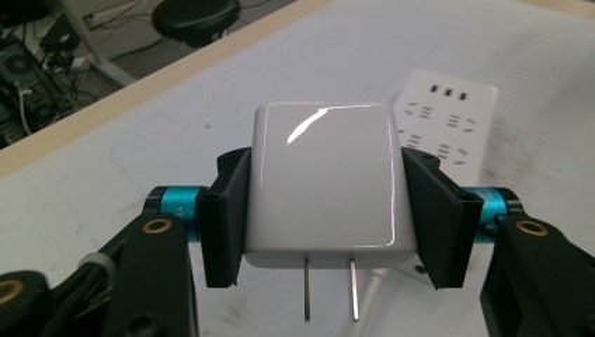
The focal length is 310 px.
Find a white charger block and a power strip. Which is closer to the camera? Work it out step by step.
White charger block: pixel (329, 209), depth ≈ 9.0 cm
Power strip: pixel (442, 108), depth ≈ 29.0 cm
Comparison: 9.0 < 29.0
Answer: white charger block
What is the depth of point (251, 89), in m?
0.369
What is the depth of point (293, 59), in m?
0.407
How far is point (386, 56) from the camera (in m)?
0.403
